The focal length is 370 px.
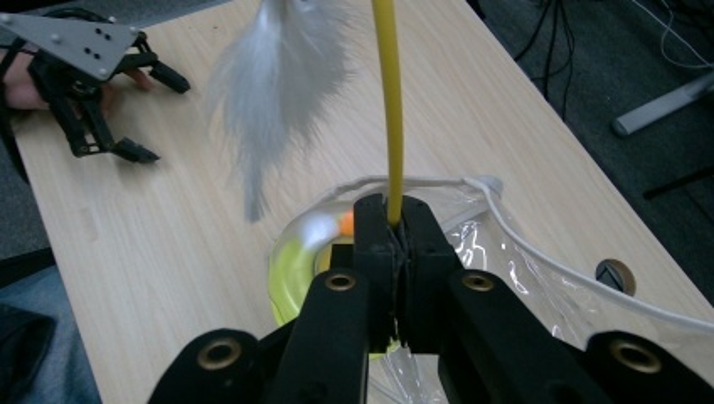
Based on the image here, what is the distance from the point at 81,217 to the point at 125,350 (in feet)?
0.47

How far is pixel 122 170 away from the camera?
39.4 cm

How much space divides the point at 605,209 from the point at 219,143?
471 millimetres

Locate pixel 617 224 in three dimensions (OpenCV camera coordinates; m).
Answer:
(0.318, 0.028, 0.444)

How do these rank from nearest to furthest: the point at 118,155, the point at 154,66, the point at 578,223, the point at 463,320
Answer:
the point at 463,320 → the point at 118,155 → the point at 154,66 → the point at 578,223

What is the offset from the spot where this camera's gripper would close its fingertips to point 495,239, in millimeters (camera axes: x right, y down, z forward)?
(151, 37, 306)

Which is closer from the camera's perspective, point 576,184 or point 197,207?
point 197,207

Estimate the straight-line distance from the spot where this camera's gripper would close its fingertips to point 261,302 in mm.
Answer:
290

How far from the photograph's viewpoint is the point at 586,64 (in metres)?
1.38

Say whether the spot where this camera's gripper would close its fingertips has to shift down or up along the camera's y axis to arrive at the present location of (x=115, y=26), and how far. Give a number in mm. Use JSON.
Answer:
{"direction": "up", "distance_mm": 164}

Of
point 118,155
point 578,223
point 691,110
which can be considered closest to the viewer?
point 118,155

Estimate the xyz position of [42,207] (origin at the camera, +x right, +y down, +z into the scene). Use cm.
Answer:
(-32.0, 0.6, 37.0)

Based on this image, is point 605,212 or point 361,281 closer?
point 361,281

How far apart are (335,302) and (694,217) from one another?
1590 millimetres

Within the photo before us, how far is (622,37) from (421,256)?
1.85 m

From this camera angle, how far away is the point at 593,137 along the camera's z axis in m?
1.26

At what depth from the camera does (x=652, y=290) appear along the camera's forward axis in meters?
0.42

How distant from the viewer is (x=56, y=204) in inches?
14.67

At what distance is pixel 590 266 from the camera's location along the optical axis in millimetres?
421

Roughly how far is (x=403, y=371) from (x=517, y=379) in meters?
0.34

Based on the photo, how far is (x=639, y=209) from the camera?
118.5cm

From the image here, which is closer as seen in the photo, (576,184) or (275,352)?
(275,352)

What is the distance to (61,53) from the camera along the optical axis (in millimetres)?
292

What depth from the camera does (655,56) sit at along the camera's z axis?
143.3 cm

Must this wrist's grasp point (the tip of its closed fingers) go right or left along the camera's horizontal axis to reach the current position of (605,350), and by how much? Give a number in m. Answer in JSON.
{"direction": "right", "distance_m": 0.031}

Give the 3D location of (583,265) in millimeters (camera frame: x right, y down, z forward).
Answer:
(263, 74, 421)

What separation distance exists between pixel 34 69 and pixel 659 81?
182.4 cm
